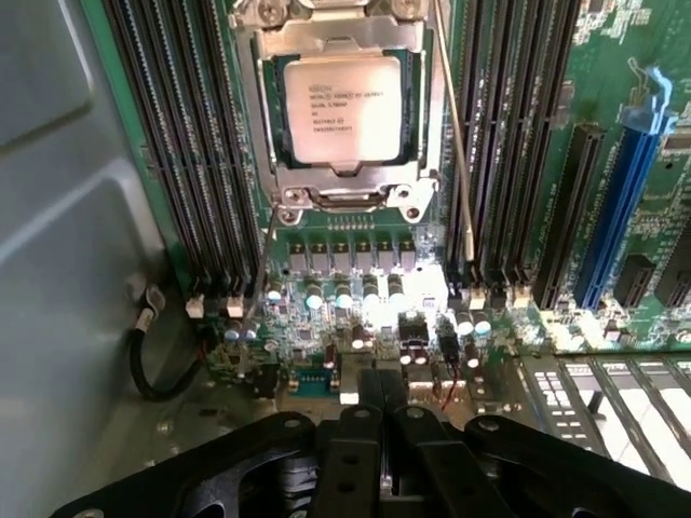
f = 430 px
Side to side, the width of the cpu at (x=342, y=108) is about four centimetres.
